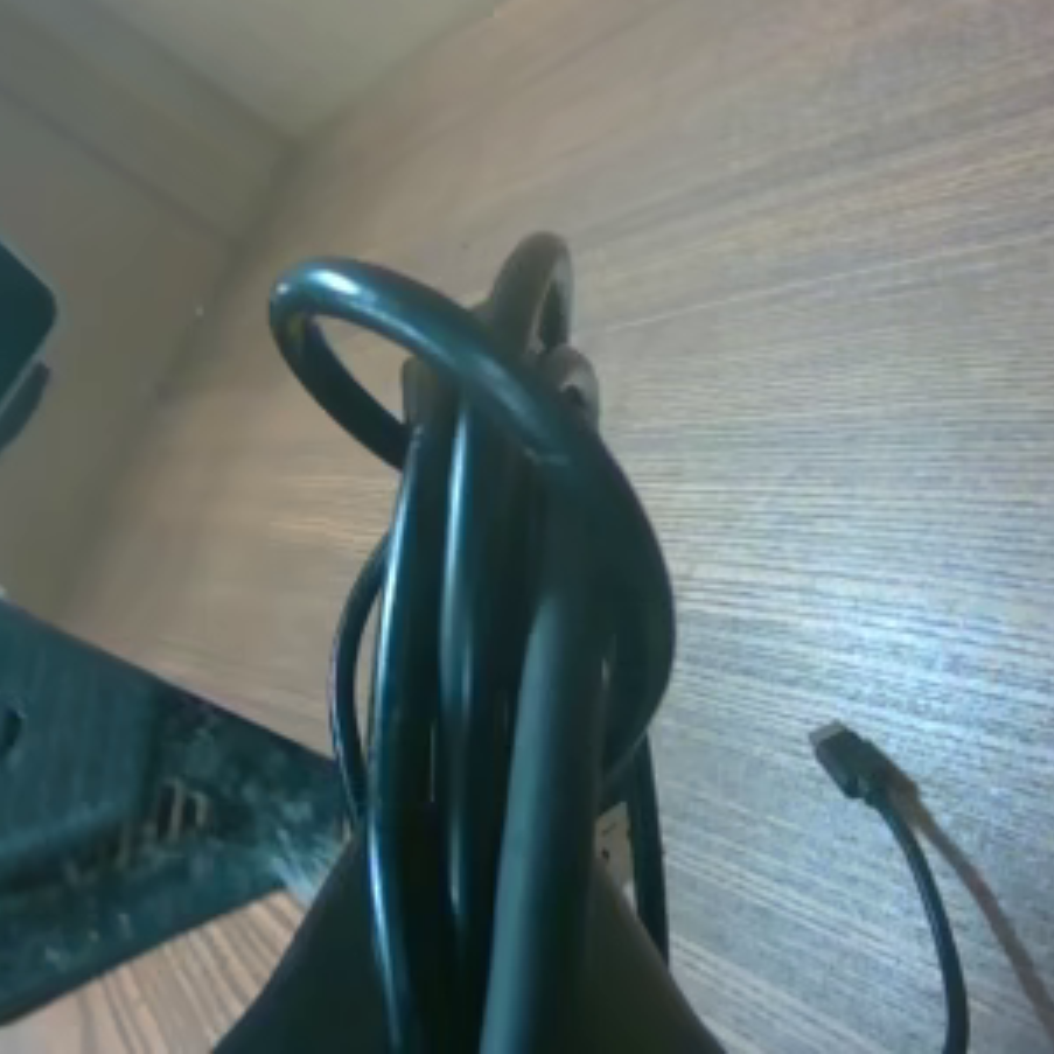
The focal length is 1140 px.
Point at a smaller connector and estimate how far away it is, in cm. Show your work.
Position in the image: (870, 779)
Opposite edges: (819, 728), (888, 797)
Span in pixels = sqrt((888 - 819)^2 + (797 - 728)^2) = 98 px
Actual span: about 2.2 cm
Distance from the camera = focal length * actual span / span in pixels = 1140 * 2.2 / 98 = 25.6 cm
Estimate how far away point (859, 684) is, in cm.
26.3
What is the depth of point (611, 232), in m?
0.468
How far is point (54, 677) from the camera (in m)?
0.127
